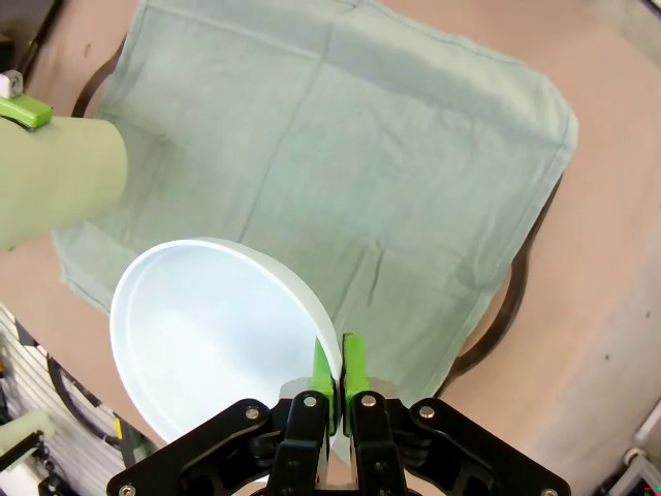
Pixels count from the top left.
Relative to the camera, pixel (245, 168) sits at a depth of 29 cm.
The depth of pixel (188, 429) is 16 cm.
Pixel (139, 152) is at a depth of 30 cm.
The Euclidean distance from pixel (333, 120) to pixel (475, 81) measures 11 cm.
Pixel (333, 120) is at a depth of 27 cm.
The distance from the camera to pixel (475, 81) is 24 cm.
